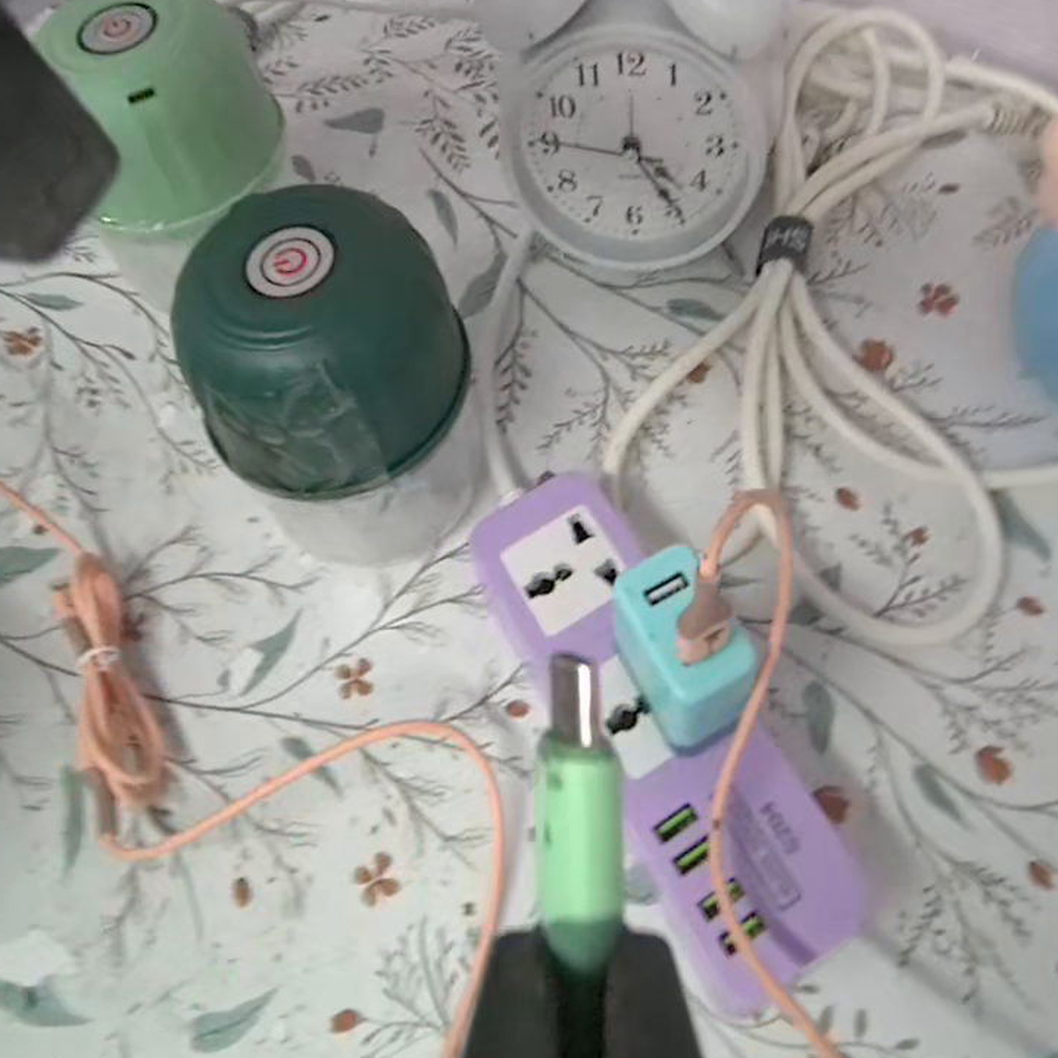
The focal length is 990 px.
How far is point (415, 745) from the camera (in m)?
0.329
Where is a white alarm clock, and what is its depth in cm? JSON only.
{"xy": [627, 21], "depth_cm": 34.2}
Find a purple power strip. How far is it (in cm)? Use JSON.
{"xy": [549, 548], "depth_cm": 33.0}
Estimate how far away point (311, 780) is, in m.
0.325
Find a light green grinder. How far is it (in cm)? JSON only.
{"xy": [146, 44], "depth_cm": 35.5}
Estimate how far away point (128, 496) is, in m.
0.389
